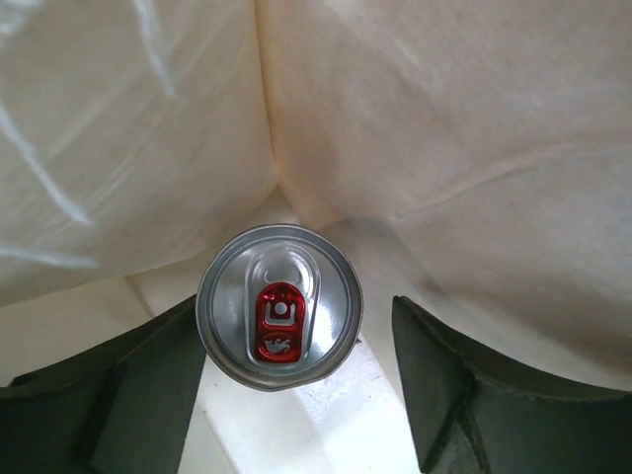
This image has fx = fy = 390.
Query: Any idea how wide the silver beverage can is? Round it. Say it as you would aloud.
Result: Two inches
